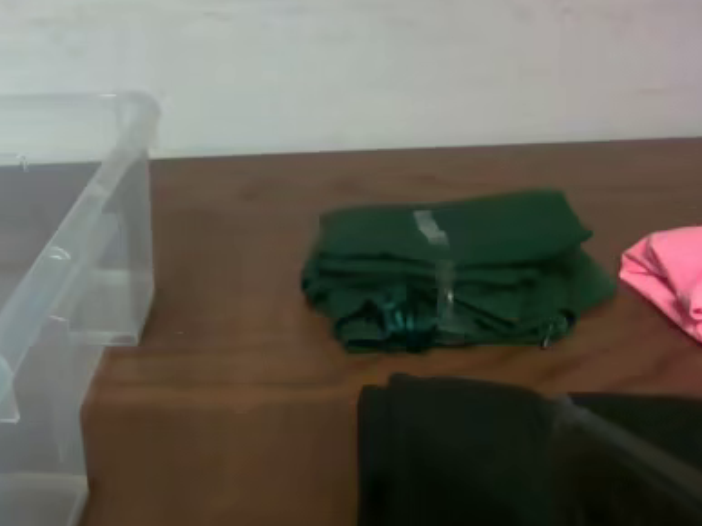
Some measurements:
estimated 3D distance, the spot at pixel (474, 457) to the spot at pixel (265, 216) = 29.7 centimeters.
the spot at pixel (53, 182) vs the spot at pixel (630, 198) nearer = The spot at pixel (53, 182).
3D distance between the spot at pixel (53, 182) and the spot at pixel (463, 144) = 42.9 centimeters.
farther of the spot at pixel (677, 323) and the spot at pixel (474, 457) = The spot at pixel (677, 323).
